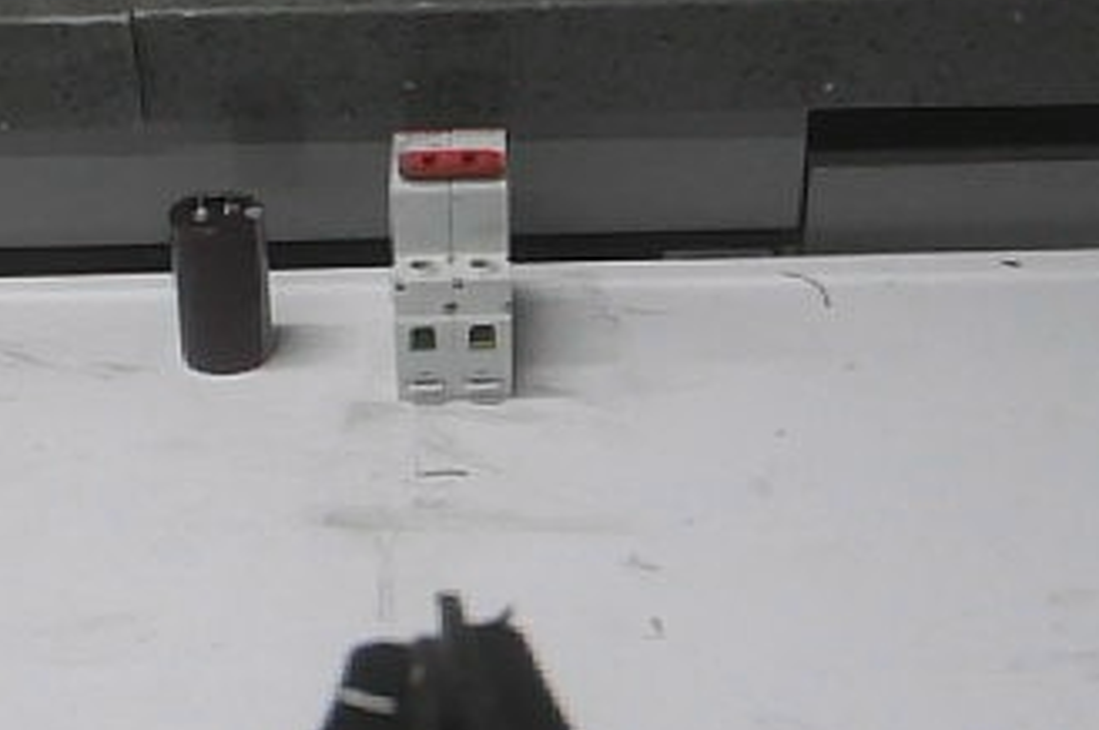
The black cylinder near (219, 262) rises five centimetres from the work surface.
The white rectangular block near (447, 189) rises seven centimetres from the work surface.
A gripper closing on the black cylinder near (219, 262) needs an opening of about three centimetres.
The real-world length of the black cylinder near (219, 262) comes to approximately six centimetres.
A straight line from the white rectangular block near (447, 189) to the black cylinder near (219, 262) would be eight centimetres long.
